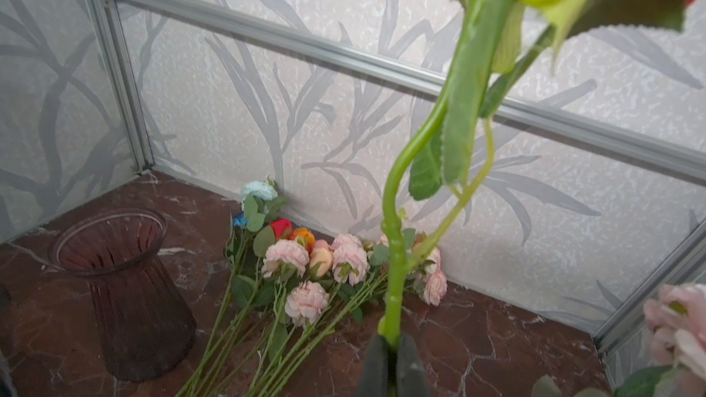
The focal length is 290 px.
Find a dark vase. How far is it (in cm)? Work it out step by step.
Pixel: (106, 250)
Endpoints: (95, 216), (173, 366)
Size in the image = sqrt((173 - 95)^2 + (366 - 216)^2) = 169 px
True size ≈ 21.9 cm
Depth = focal length * true size / size in the image = 290 * 21.9 / 169 = 37.6 cm
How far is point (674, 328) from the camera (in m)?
0.144
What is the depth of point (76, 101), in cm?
61.3
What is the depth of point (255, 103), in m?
0.626
